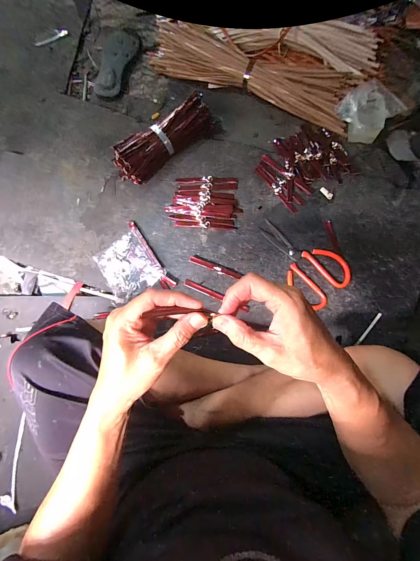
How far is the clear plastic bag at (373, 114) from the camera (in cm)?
60.0
